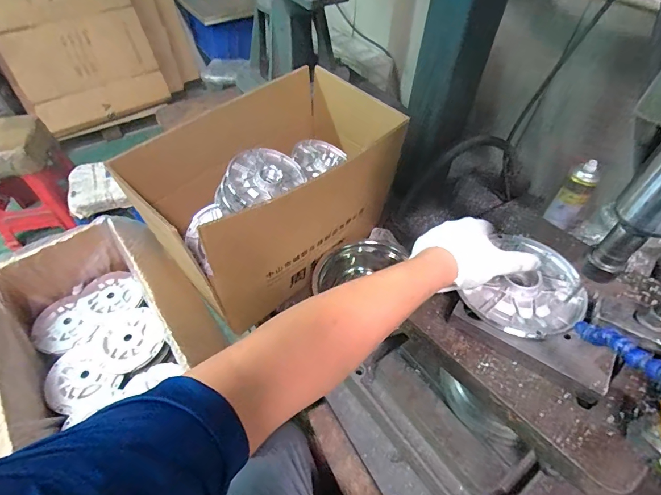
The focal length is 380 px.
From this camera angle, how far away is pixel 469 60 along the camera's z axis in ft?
2.363

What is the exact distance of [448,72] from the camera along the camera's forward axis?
738 millimetres

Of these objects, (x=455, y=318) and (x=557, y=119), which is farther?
(x=557, y=119)

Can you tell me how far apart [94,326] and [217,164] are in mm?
422

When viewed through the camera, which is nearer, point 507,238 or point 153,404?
point 153,404

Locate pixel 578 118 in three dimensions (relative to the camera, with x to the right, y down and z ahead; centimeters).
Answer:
(69.0, -36.1, 107.3)

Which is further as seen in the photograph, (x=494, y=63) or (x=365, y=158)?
(x=494, y=63)

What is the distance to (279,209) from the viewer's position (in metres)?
0.591

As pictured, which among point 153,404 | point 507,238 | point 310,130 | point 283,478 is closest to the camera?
point 153,404

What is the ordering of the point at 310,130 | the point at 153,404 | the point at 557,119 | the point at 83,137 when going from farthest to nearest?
the point at 83,137, the point at 557,119, the point at 310,130, the point at 153,404

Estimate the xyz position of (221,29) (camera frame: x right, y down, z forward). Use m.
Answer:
(-0.637, -1.281, 2.186)

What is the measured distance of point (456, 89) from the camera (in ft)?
2.481

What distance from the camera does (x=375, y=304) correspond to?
0.349m

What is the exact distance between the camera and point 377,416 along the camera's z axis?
651 millimetres

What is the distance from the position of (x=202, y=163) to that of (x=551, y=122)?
986 millimetres

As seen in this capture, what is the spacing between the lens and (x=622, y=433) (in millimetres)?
358

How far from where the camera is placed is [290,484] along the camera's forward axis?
1.941 feet

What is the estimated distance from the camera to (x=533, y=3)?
97.2 centimetres

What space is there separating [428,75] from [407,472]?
0.730 metres

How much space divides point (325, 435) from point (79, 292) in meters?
0.650

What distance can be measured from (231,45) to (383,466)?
2400mm

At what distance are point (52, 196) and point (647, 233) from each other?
2085 millimetres

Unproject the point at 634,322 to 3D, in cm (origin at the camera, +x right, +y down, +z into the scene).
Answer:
(30.1, 7.5, 38.5)
